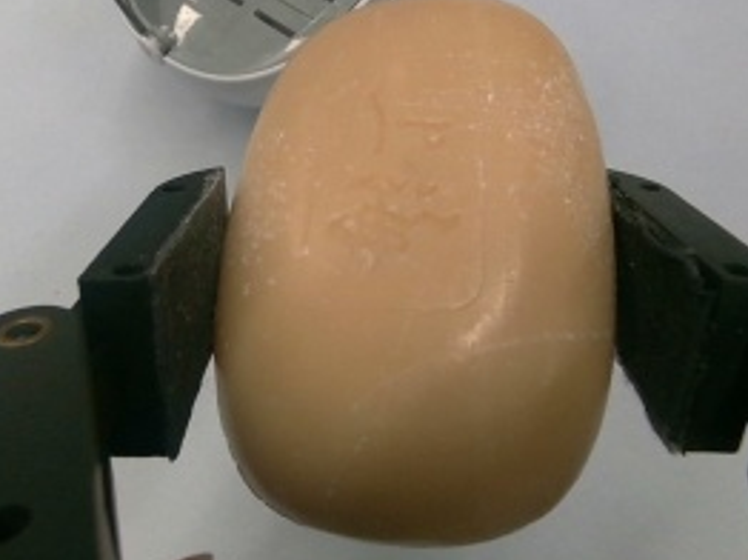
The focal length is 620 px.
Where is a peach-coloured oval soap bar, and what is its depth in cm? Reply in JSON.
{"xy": [412, 350], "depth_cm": 7.3}
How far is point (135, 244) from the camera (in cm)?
7.9
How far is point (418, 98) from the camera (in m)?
0.086
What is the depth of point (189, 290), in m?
0.083
